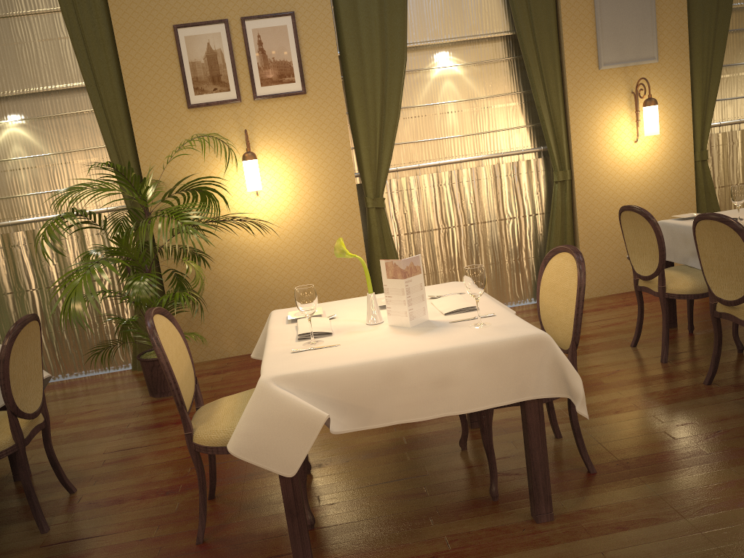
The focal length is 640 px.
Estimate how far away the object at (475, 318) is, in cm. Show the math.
Edges: (450, 322), (495, 314)
Real size ≈ 18.2 cm
Size in the image = √((495 - 450)² + (322 - 314)²) = 46 px
Distance from the camera = focal length · real size / size in the image = 640 · 18.2 / 46 = 253.2 cm
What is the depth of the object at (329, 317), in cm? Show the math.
Edges: (297, 320), (336, 316)
Real size ≈ 17.4 cm
Size in the image = √((336 - 297)² + (320 - 316)²) = 39 px
Distance from the camera = focal length · real size / size in the image = 640 · 17.4 / 39 = 285.5 cm
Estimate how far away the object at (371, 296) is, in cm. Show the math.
Edges: (340, 237), (379, 323)
Real size ≈ 39.4 cm
Size in the image = √((379 - 340)² + (323 - 237)²) = 94 px
Distance from the camera = focal length · real size / size in the image = 640 · 39.4 / 94 = 268.3 cm
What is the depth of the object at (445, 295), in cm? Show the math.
Edges: (428, 297), (464, 293)
Real size ≈ 17.4 cm
Size in the image = √((464 - 428)² + (297 - 293)²) = 36 px
Distance from the camera = focal length · real size / size in the image = 640 · 17.4 / 36 = 309.3 cm
